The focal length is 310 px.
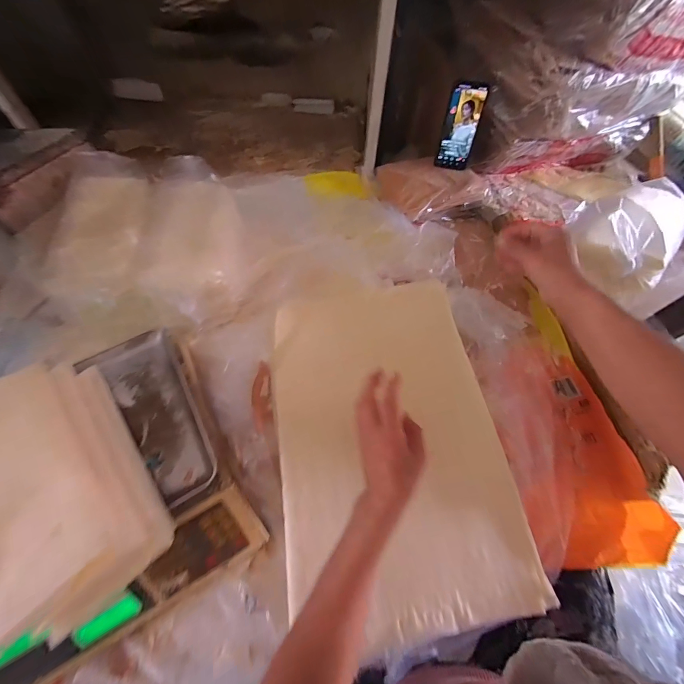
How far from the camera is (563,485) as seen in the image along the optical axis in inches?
18.08

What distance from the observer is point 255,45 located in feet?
2.886

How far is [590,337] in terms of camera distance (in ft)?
1.120

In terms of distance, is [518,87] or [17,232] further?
[518,87]

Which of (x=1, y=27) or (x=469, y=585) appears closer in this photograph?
(x=469, y=585)

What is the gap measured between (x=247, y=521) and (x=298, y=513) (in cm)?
6.9

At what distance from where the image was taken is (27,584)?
250 mm

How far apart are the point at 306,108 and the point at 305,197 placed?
0.503m

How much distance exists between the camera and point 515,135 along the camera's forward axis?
2.169 ft

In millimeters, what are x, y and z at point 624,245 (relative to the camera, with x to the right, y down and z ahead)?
(384, -131, 424)

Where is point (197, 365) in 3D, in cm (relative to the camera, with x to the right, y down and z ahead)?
(-23.0, 3.7, 49.7)

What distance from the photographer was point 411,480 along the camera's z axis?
1.097 feet

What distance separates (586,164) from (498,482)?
0.828m

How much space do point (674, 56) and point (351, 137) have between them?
718 millimetres

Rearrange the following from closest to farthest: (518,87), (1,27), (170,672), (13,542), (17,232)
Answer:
1. (13,542)
2. (170,672)
3. (17,232)
4. (518,87)
5. (1,27)

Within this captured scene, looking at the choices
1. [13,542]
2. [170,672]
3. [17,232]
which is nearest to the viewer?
[13,542]

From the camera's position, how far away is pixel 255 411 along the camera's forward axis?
0.489m

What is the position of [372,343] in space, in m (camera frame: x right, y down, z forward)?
(0.055, 0.002, 0.561)

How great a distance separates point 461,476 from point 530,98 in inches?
28.16

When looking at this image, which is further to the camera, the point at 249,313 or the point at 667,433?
the point at 249,313

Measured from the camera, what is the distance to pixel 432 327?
0.553 metres

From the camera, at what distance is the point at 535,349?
0.556 meters

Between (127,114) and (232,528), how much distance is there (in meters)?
1.150
